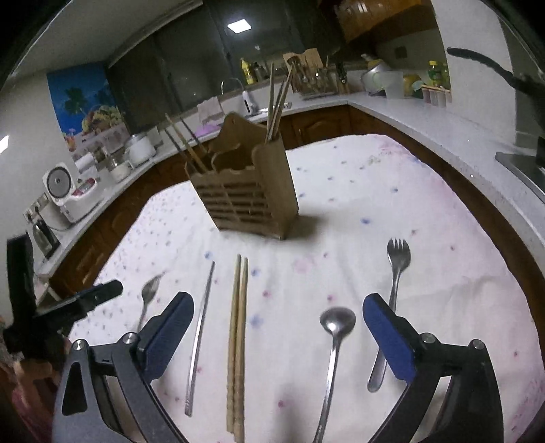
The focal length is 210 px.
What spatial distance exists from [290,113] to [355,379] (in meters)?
1.268

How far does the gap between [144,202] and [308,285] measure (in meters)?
1.418

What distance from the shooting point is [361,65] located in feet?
3.908

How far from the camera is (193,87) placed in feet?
5.103

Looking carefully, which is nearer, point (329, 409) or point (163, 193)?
point (329, 409)

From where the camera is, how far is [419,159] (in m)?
0.408

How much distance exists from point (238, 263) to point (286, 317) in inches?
4.52

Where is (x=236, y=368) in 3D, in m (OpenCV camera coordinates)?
(-0.040, 0.134, 0.175)

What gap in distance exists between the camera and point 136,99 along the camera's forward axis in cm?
156.8

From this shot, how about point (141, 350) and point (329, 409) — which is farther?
point (329, 409)

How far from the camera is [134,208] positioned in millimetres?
1147

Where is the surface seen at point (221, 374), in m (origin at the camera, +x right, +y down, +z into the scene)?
(-0.056, 0.143, 0.173)

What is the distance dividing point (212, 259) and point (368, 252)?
228 mm

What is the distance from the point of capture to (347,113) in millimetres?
1057

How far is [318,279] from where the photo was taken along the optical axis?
0.235 metres

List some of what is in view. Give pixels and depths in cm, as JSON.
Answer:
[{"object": "spoon", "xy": [335, 327], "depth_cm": 18.3}, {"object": "wooden holder", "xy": [248, 193], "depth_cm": 27.4}, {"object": "metal chopstick", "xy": [199, 330], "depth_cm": 22.2}]

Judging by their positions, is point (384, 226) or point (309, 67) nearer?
point (384, 226)

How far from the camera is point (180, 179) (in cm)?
143.5
